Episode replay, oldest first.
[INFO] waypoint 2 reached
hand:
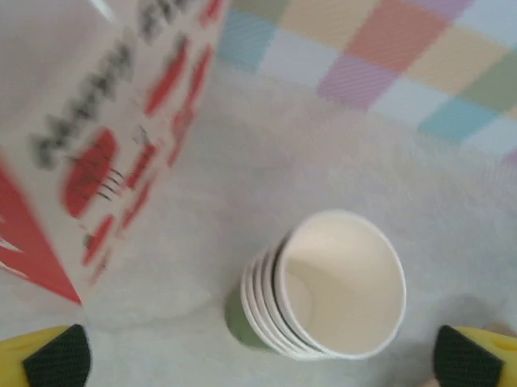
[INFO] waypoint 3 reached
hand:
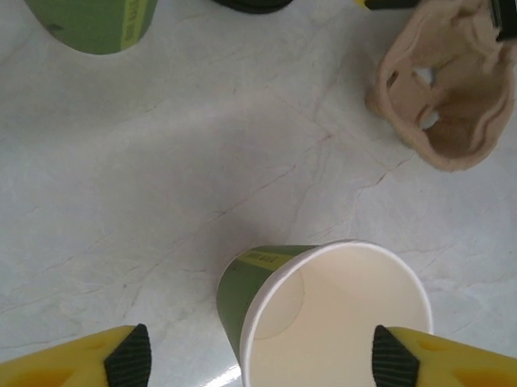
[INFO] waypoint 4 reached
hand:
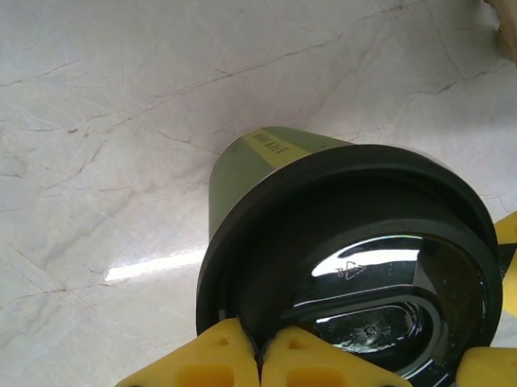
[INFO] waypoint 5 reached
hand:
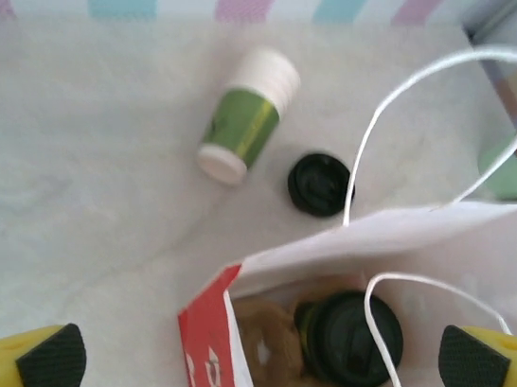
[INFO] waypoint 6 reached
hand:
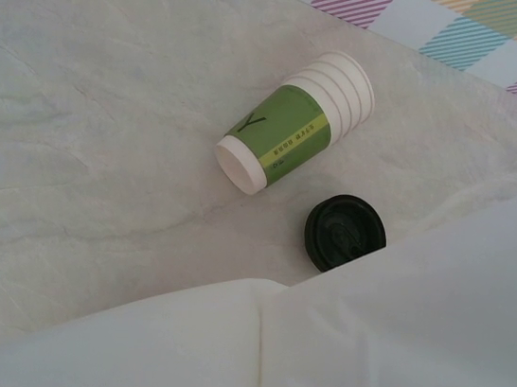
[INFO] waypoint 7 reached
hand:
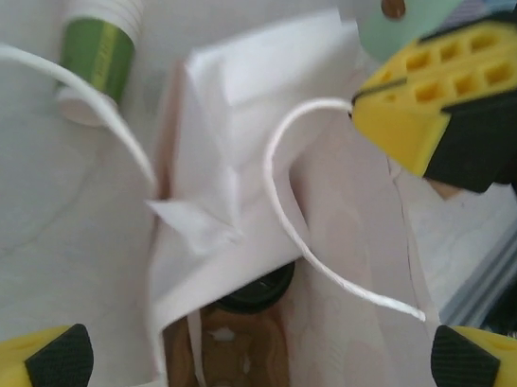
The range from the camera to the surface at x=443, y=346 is 8.8 centimeters.
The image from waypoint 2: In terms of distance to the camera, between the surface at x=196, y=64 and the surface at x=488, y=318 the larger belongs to the surface at x=488, y=318.
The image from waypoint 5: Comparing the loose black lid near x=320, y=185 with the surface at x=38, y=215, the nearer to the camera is the surface at x=38, y=215.
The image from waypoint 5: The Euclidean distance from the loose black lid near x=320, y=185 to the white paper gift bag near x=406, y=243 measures 19.7 centimeters.
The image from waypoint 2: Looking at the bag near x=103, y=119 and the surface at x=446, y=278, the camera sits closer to the bag near x=103, y=119.
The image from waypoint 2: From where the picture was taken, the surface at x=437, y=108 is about 53.6 centimeters away.
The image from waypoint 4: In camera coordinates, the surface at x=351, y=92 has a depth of 20.4 centimeters.
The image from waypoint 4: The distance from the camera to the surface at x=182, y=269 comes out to 21.7 centimeters.
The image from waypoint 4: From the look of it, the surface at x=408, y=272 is 8.8 centimeters from the camera.
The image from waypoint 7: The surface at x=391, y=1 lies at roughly 57.5 centimeters from the camera.
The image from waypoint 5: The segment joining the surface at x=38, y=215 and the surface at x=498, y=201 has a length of 68.6 centimeters.
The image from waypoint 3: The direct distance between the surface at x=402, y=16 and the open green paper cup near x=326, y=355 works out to 26.3 centimeters.
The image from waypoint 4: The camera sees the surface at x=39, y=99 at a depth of 17.3 centimeters.
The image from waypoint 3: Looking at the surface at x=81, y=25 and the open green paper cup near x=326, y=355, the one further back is the open green paper cup near x=326, y=355.
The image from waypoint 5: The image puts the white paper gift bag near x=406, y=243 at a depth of 31.5 centimeters.
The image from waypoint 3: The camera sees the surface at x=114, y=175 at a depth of 22.6 centimeters.
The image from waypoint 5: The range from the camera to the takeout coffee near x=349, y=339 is 31.9 centimeters.
